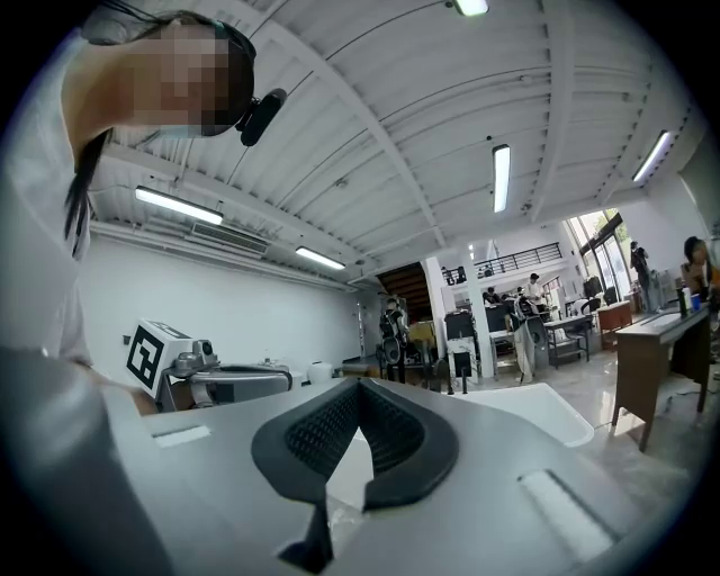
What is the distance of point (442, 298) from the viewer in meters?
4.33

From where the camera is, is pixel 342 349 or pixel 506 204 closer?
pixel 506 204

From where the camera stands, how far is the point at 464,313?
3.06 m

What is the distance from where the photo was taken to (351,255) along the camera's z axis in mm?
3414

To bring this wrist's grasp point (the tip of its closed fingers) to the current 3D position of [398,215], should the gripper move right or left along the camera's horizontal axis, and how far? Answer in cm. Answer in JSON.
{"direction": "right", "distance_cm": 60.8}

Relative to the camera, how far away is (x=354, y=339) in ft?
16.84

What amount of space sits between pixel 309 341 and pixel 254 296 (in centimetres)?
161.7

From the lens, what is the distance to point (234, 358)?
2445 mm

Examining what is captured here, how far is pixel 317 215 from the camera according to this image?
2357 mm

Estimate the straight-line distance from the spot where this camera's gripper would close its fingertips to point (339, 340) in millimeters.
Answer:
4710

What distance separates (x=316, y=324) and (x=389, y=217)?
2975 mm

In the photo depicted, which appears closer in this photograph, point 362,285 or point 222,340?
point 222,340

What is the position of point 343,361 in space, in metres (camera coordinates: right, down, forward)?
(-0.475, 2.001, 4.574)

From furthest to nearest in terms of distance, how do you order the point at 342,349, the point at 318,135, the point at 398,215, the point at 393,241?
1. the point at 342,349
2. the point at 393,241
3. the point at 398,215
4. the point at 318,135

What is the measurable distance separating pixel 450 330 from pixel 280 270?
359.9 centimetres

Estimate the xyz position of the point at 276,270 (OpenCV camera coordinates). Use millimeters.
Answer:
(-1644, -389, 3116)

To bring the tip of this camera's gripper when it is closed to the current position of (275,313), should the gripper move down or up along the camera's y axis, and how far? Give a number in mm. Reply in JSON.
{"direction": "down", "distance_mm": 424}

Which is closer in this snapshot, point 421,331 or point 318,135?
point 318,135

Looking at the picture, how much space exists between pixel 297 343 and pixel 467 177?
4253 millimetres

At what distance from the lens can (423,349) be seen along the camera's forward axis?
9.635 ft

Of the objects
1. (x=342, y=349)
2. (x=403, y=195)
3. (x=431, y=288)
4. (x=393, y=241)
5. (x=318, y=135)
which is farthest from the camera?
(x=342, y=349)

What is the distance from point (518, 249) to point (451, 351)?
5940mm

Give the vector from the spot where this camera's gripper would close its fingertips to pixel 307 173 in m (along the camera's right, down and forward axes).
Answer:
(-0.583, -1.357, 1.537)

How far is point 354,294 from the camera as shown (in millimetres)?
5655

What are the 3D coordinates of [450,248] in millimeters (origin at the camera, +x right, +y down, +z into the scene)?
(1821, -860, 3171)

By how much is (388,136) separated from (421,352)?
3306mm

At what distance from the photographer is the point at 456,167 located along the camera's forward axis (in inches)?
63.93
